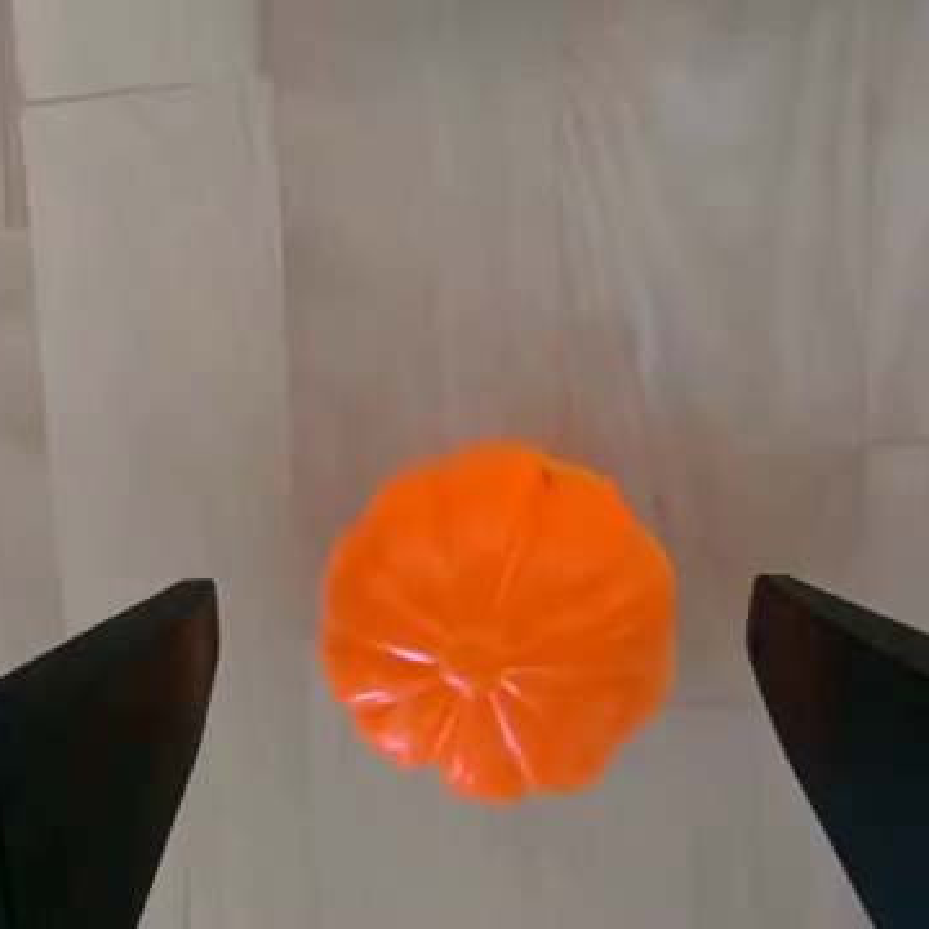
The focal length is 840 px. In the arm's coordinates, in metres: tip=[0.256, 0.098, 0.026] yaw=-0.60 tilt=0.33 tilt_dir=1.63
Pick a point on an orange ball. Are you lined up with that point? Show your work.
Orange ball: pixel (494, 620)
Going straight down, the gripper lands at: (482, 610)
Gap right in the image: about 0.001 m
Gap up in the image: about -0.002 m
Image right, in the arm's axes = (cos(yaw), sin(yaw)) = (cos(-0.60), sin(-0.60)) = (0.825, -0.565)
Image up, in the arm's axes = (-sin(yaw), cos(yaw)) = (0.565, 0.825)
Move = gap right * image right + gap up * image up = 0.001 * (0.825, -0.565) + (-0.002) * (0.565, 0.825) = (0.000, -0.002) m
Goal = tip + move = (0.256, 0.098) + (0.000, -0.002) = (0.256, 0.096) m
Distance to move = sqrt(0.000^2 + (-0.002)^2) = 0.002 m
Lined up (within 0.02 m)? 0.002 < 0.02, so yes
